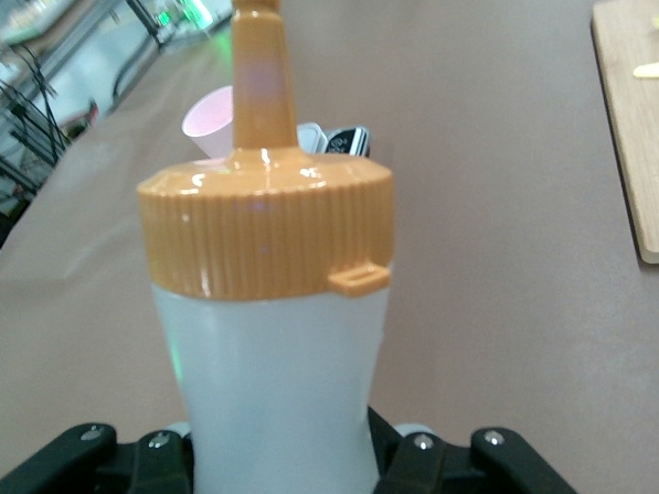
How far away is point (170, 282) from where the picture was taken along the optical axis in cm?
8.5

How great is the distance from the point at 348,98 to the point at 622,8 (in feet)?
1.041

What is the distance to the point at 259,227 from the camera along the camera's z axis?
3.02 inches

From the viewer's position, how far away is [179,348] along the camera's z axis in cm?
9.7

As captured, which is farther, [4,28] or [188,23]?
[4,28]

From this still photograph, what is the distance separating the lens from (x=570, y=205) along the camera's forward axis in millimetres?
356

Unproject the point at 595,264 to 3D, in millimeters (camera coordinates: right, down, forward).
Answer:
(203, 13, 320)

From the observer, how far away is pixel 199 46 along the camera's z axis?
895 mm

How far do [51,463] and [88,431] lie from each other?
0.012m

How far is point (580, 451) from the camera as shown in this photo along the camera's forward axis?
0.259 metres

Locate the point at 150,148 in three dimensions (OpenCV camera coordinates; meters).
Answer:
(-0.298, -0.165, 0.715)

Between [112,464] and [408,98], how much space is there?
502 mm

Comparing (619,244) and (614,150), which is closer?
(619,244)

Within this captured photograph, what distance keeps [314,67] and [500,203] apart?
0.403 metres

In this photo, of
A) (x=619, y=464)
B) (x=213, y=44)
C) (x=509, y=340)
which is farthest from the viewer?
(x=213, y=44)

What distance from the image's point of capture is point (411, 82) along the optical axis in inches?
21.21

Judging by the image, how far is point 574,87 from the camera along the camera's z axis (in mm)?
428

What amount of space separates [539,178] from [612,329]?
0.152 metres

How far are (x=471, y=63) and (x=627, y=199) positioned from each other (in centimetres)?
26.1

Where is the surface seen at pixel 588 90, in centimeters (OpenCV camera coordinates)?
(25.9, -15.6, 41.8)

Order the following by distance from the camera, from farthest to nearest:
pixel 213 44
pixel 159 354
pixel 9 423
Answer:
pixel 213 44 → pixel 9 423 → pixel 159 354

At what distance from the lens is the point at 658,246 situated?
0.296m

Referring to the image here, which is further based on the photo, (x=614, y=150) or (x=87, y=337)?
(x=87, y=337)
